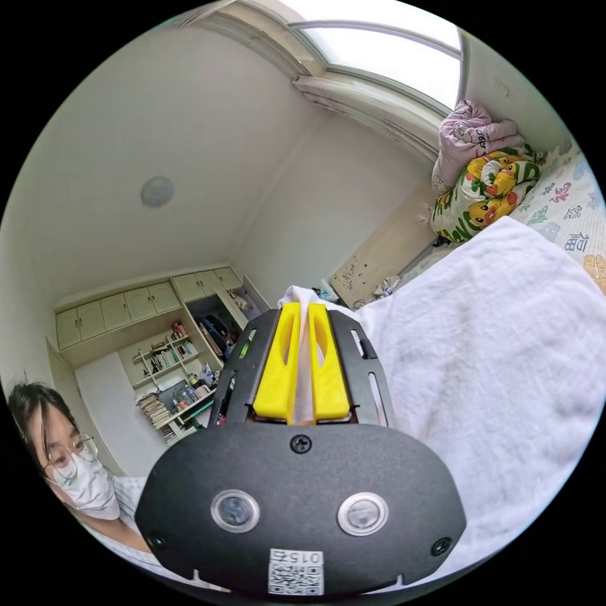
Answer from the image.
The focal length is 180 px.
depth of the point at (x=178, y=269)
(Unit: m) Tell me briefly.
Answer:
The camera sees the point at (x=178, y=269) at a depth of 2.76 meters.
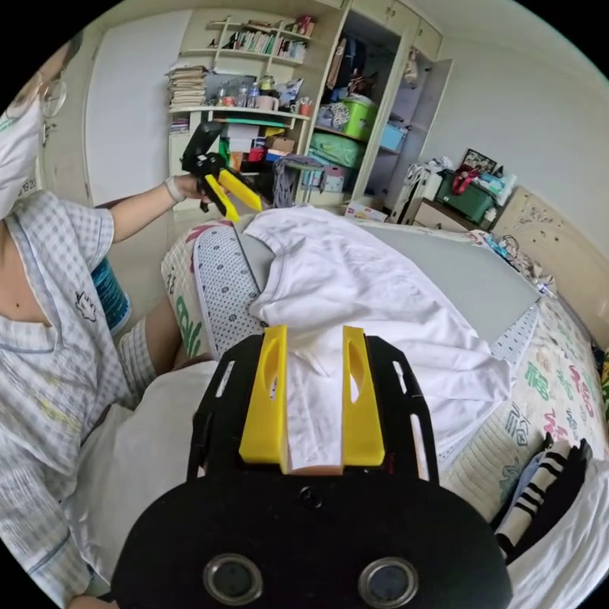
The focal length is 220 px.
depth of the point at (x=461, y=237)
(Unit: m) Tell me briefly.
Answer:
The camera sees the point at (x=461, y=237) at a depth of 1.09 meters.
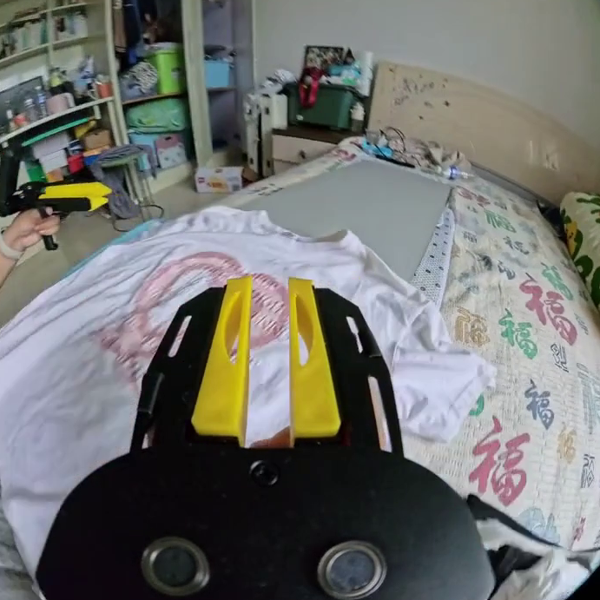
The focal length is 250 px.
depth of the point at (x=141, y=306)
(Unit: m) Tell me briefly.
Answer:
The camera sees the point at (x=141, y=306) at a depth of 0.37 meters.
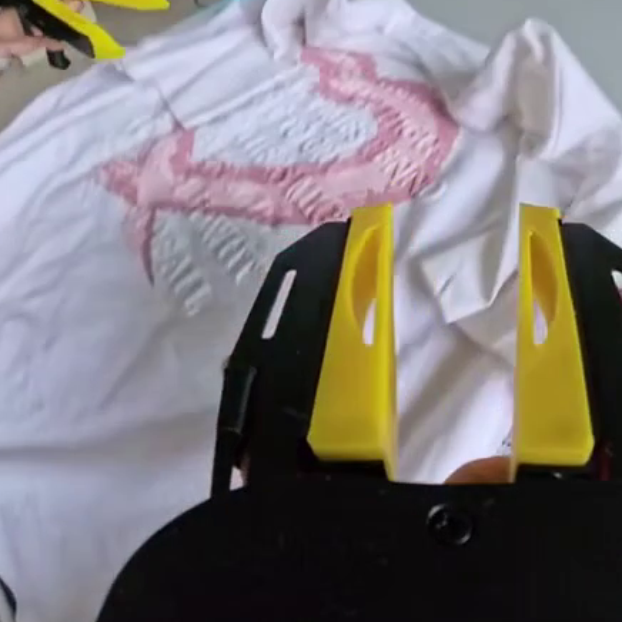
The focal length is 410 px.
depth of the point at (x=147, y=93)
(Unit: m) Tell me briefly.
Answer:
The camera sees the point at (x=147, y=93) at a depth of 0.42 meters.
